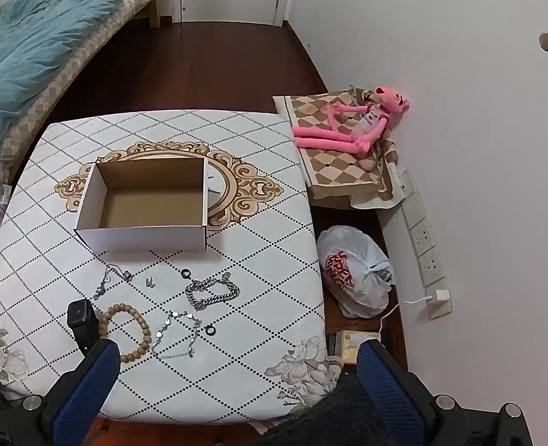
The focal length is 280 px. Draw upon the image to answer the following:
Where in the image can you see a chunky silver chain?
(212,294)

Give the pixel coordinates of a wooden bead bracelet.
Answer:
(128, 328)

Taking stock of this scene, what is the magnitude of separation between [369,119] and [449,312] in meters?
0.619

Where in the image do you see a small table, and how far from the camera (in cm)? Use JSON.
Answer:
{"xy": [264, 270], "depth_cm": 40.1}

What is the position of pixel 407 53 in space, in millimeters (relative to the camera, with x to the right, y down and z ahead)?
(445, -559, 726)

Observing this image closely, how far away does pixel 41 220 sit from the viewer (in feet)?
1.194

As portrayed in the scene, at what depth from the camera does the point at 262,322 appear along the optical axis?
0.360 m

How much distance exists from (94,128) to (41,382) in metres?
0.499

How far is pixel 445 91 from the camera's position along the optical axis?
0.603 m

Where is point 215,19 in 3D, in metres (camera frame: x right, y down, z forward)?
(-0.427, -1.792, 1.960)

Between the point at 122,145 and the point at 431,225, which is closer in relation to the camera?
the point at 122,145

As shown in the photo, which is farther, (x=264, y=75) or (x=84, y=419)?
(x=264, y=75)

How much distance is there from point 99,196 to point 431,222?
0.781 m

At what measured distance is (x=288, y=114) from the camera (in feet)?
3.140

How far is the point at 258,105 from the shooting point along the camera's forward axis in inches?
52.88

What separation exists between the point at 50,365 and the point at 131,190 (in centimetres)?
30.6

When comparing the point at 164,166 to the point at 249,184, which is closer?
the point at 164,166

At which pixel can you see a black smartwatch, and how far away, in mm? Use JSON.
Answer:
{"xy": [83, 317], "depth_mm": 267}

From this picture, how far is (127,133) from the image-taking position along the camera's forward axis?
1.628 ft

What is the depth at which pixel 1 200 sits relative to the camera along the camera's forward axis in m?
0.418

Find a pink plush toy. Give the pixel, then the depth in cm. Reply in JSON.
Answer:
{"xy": [354, 127], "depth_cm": 89.9}

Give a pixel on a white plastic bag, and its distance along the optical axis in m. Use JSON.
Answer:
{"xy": [357, 274], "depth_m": 0.730}

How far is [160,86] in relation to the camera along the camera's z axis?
1314 mm
